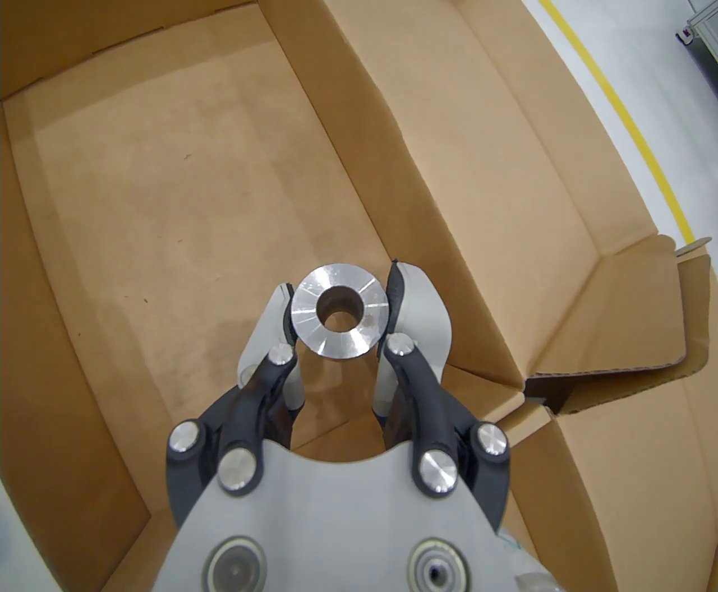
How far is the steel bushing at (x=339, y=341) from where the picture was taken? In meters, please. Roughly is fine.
~0.11 m
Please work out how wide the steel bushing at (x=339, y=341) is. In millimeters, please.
~40 mm
